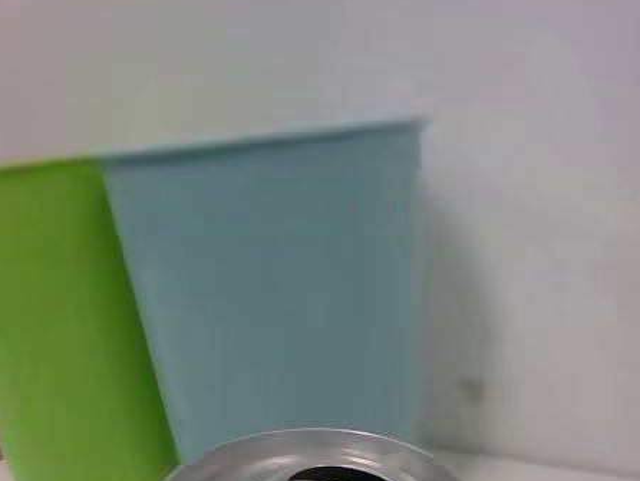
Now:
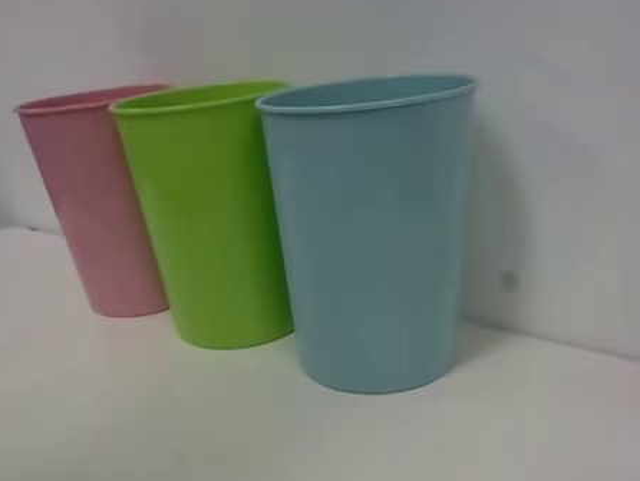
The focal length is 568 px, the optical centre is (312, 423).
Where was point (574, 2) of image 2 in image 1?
[530, 27]
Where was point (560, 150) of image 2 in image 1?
[529, 217]
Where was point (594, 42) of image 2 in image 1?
[563, 76]
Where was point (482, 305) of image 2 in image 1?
[439, 422]
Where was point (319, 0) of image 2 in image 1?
[189, 50]
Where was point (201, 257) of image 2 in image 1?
[38, 388]
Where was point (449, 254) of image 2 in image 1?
[406, 363]
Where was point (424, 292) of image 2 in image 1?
[375, 420]
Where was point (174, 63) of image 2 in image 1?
[10, 143]
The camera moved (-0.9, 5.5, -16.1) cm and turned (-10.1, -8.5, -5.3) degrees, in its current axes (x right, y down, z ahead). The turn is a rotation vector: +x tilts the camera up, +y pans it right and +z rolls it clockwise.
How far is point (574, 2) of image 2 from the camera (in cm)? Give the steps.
Same point in image 1: (530, 27)
Lens distortion: too large to triangulate
Depth ≈ 39.3 cm
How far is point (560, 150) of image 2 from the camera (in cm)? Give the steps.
Same point in image 1: (529, 217)
Lens distortion: small
With the camera's turn undone = (529, 217) rotated by (10.1, 8.5, 5.3) degrees = (684, 102)
Shift in x = 684 − 560 = 124 px
Pixels from centre = 684 − 312 = 372 px
Depth = (focal length × move right − pixels from centre × move ahead) / shift = (568 × (-0.9) − 372 × (-16.1)) / 124 = (-511.2 − (-5989.2)) / 124 = 5478 / 124 = 44.2 cm
